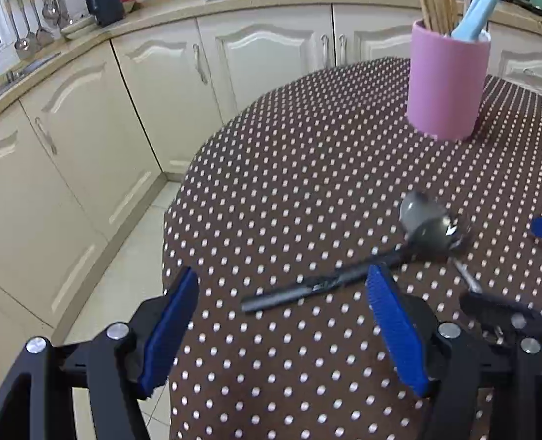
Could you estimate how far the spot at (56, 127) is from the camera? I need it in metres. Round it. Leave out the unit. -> 0.77
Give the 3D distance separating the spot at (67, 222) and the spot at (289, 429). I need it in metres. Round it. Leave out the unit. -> 1.05
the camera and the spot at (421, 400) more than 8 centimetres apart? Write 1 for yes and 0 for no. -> 1
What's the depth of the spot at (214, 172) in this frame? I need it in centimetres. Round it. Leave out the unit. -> 28
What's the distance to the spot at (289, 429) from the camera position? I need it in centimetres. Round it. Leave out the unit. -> 13
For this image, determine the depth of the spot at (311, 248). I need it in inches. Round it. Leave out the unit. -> 8
